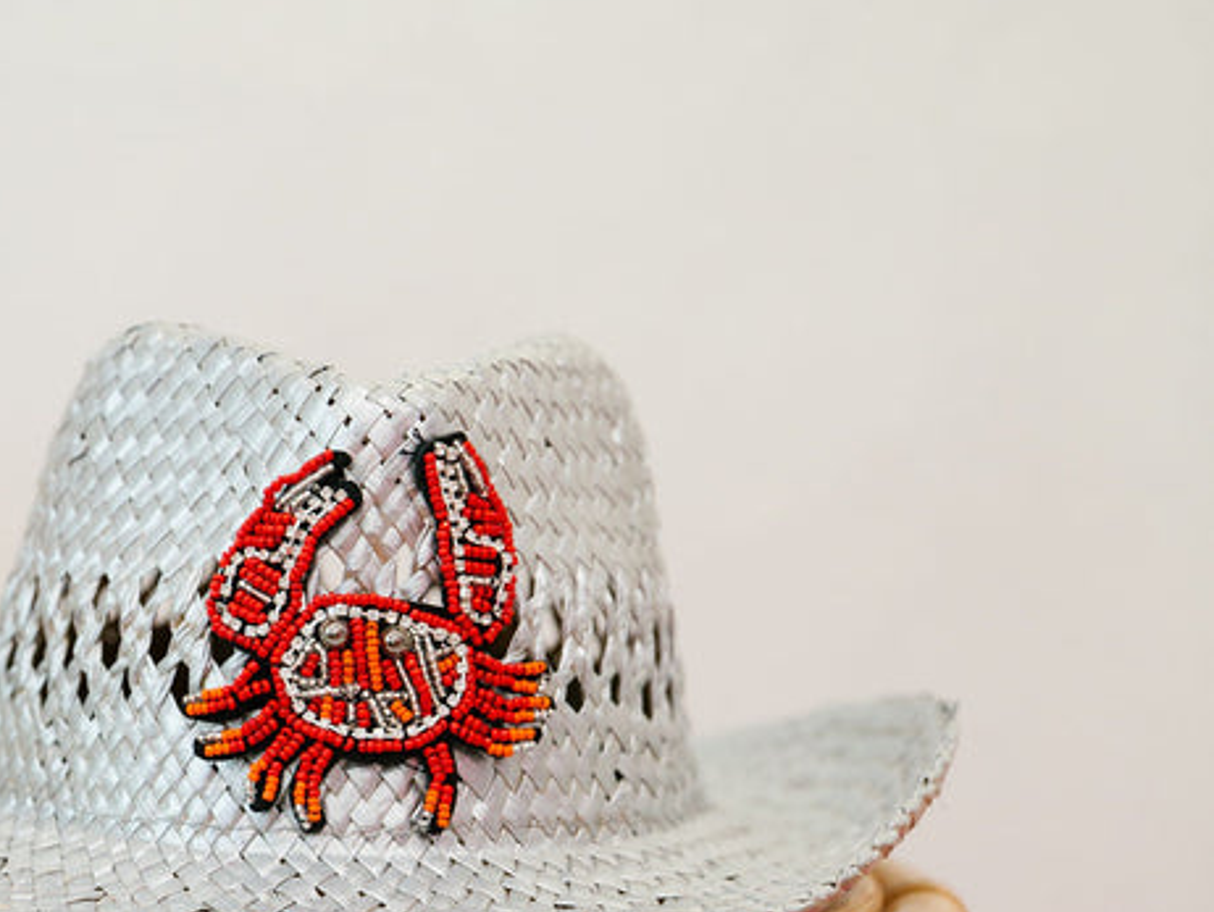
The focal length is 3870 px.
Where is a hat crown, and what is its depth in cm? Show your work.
Location: (195, 503)
Edges: (1, 600), (668, 595)
Size in the image = sqrt((668 - 1)^2 + (600 - 595)^2) = 667 px
Real size: about 17.2 cm
Distance = focal length * real size / size in the image = 3870 * 17.2 / 667 = 99.8 cm
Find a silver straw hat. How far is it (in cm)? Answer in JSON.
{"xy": [337, 692], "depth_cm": 96.5}
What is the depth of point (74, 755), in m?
1.00
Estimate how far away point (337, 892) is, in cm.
95.0
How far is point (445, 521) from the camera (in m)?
0.97
